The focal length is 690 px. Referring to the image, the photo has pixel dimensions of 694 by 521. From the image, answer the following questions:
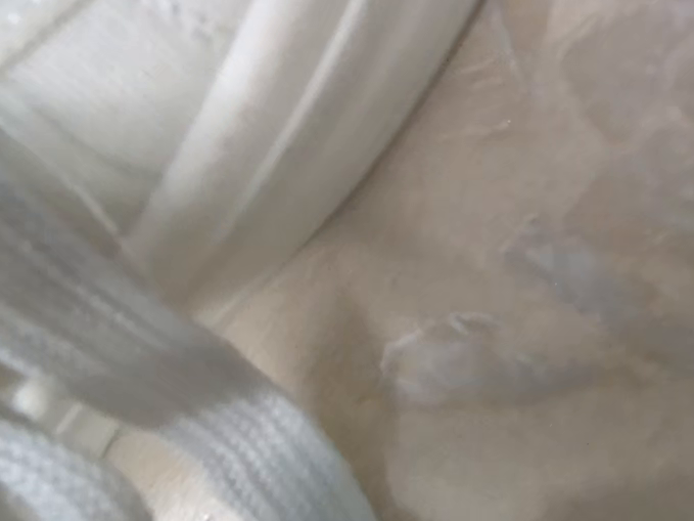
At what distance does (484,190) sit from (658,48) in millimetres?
31

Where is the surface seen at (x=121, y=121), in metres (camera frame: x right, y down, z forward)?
(-0.025, -0.014, 0.075)

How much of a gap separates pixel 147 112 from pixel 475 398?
0.06 m

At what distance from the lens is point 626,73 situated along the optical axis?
0.10 m

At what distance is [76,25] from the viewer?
0.07m

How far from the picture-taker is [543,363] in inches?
4.14

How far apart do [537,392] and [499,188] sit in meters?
0.03

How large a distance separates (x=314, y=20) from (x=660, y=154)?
0.179 feet

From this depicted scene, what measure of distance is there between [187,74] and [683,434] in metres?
0.08

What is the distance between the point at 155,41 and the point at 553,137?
0.198 feet

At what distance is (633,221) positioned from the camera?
10.1cm

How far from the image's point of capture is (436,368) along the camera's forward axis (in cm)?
11.1

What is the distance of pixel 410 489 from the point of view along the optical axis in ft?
0.37

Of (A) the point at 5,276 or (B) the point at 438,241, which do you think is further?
(B) the point at 438,241

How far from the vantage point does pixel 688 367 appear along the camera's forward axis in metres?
0.10

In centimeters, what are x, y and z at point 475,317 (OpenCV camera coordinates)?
(2.0, 0.8, 10.9)

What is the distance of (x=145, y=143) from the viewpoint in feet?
0.25

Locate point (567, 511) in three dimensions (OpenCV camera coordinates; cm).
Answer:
(3.3, 3.5, 10.4)

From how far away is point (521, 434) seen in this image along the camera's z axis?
0.11m

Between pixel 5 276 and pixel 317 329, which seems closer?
pixel 5 276
